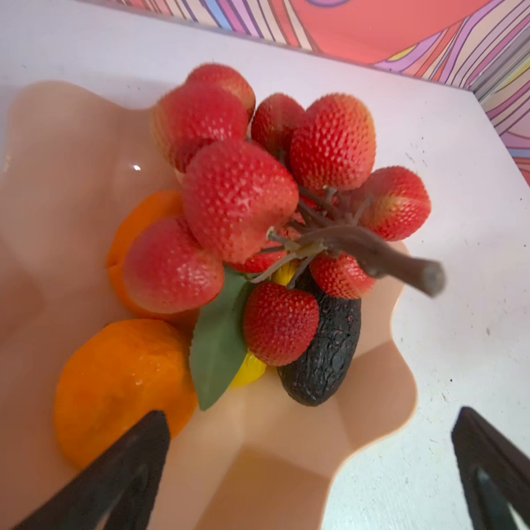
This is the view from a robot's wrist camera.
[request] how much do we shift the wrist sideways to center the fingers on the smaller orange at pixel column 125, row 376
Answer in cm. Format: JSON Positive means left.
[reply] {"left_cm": 7.2}
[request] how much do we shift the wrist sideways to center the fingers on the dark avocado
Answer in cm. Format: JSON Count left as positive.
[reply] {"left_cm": -0.6}
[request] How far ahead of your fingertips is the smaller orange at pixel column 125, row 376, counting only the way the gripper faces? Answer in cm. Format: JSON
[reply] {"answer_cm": 2.7}
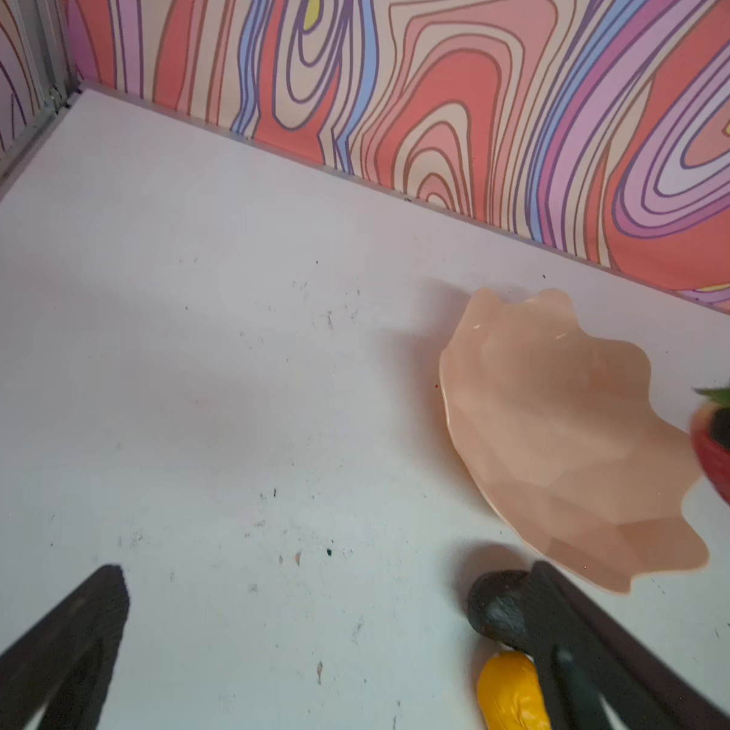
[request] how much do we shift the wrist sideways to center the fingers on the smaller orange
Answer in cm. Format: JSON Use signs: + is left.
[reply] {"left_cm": -12.4}
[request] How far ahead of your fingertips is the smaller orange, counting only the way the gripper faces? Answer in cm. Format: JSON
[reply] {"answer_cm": 8.6}
